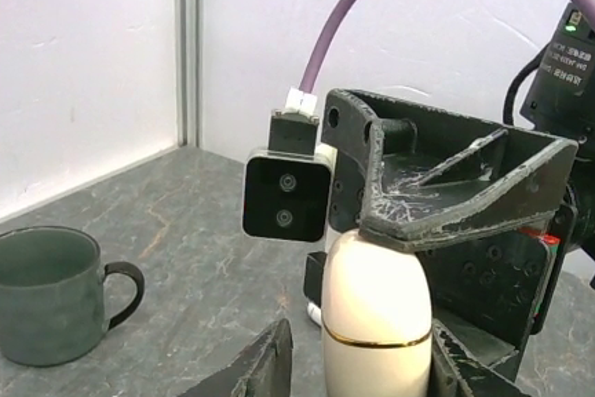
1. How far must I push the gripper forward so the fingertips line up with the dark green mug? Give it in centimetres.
Looks like 21.3 centimeters.
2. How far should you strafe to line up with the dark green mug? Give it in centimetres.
Roughly 27.2 centimeters left.
